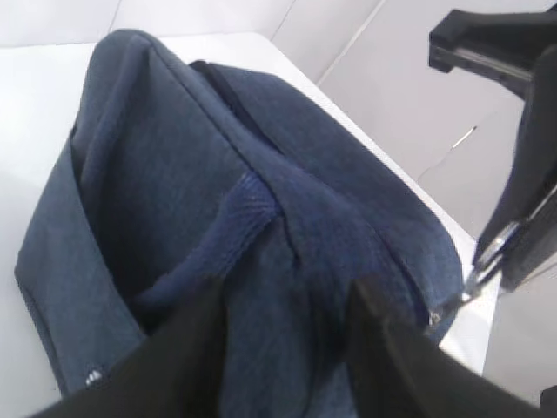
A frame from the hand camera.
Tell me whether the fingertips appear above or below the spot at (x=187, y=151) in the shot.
Below
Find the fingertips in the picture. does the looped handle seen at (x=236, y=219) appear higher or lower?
Higher
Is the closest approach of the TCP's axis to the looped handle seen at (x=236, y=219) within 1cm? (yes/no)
No
